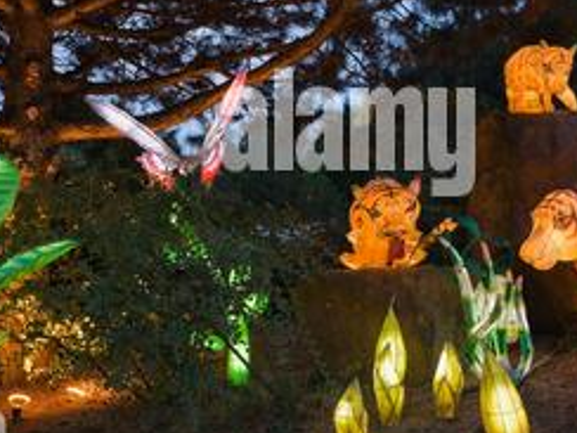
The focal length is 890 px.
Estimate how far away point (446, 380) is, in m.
4.305
